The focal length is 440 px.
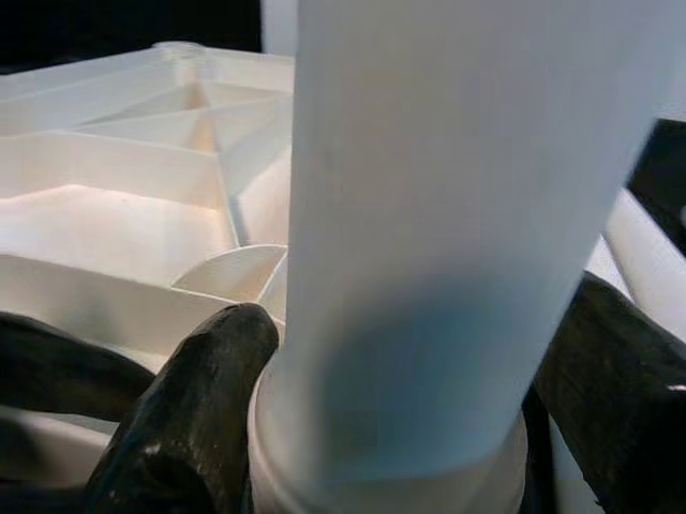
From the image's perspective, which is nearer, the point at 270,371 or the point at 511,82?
the point at 511,82

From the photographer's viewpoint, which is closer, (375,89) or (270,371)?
(375,89)

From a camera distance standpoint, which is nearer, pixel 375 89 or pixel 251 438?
pixel 375 89

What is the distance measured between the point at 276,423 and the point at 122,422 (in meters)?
0.021

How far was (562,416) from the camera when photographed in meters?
0.071

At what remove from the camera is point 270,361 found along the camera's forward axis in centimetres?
7.2

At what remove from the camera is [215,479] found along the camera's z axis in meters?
0.057

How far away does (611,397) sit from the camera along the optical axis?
6.2cm

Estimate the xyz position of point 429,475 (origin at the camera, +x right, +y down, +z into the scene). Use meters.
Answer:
(0.012, 0.031, 0.060)

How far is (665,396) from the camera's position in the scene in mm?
56

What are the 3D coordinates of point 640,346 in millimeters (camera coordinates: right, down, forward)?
(43, 14, 62)

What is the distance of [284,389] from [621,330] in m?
0.051

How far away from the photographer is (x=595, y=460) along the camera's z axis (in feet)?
0.214

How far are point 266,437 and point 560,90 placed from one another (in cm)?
6.1

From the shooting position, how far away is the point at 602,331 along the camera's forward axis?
66 mm

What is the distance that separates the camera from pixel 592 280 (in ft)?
0.251

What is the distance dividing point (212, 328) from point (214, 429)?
0.070 ft

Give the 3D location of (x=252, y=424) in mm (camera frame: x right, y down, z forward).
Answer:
(-15, 28, 70)

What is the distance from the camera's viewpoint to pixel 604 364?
6.4 cm
